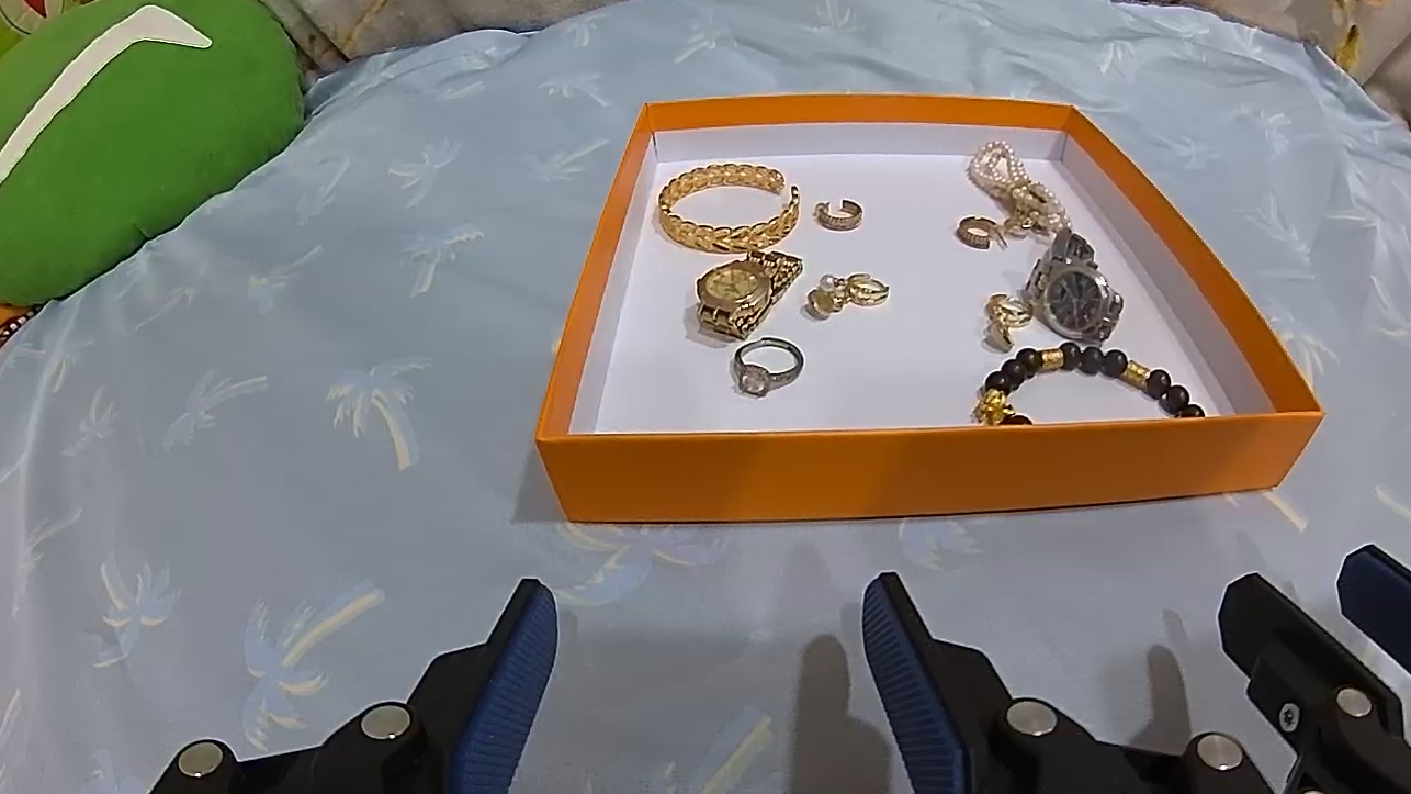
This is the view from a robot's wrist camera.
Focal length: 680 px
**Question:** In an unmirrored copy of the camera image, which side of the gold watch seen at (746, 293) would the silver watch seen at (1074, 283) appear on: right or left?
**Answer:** right

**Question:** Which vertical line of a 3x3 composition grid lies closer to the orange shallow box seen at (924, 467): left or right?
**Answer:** right

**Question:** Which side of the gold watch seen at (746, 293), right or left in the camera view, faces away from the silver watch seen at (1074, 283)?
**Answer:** left

